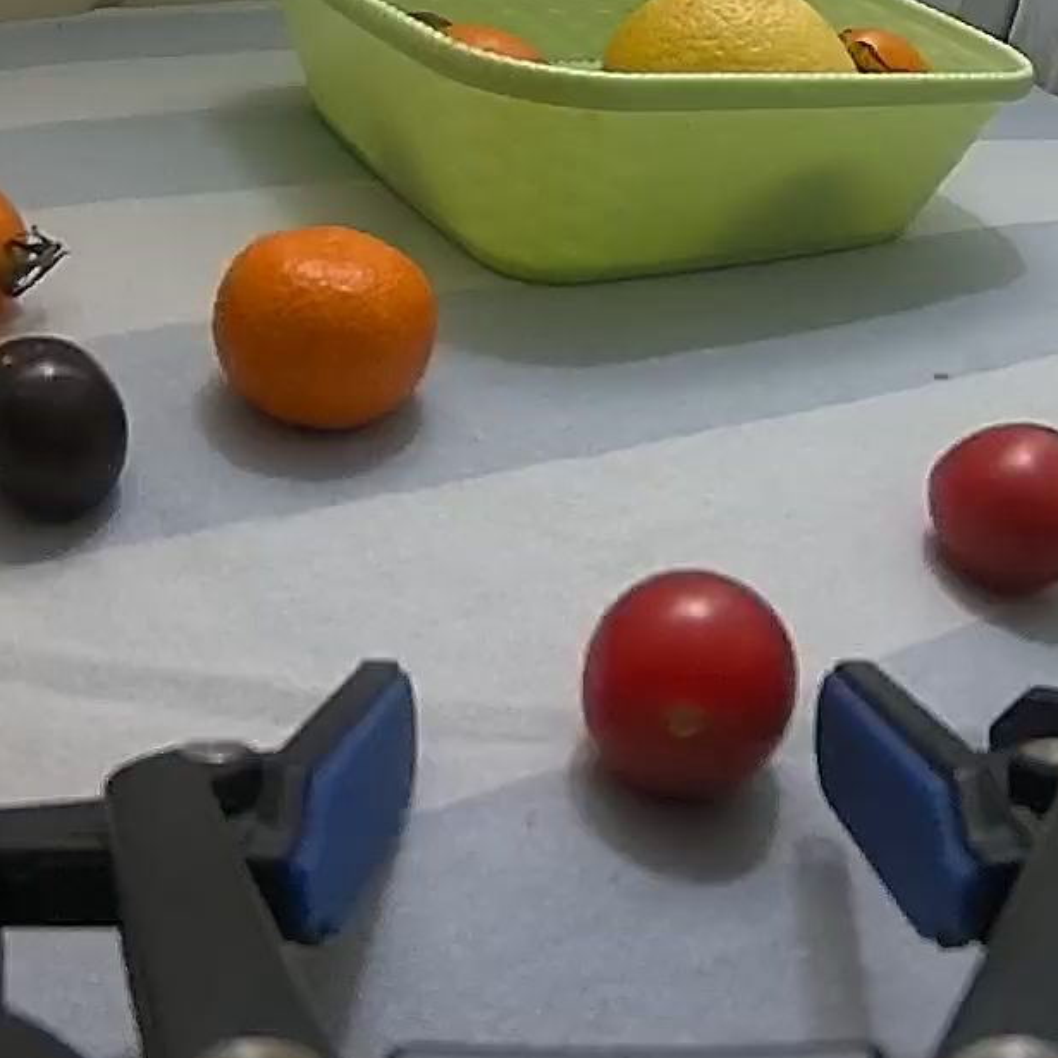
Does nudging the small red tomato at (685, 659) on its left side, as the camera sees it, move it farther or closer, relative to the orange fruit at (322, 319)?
farther

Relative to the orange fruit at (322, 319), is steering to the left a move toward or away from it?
toward

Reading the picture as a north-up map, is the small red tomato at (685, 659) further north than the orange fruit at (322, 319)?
no

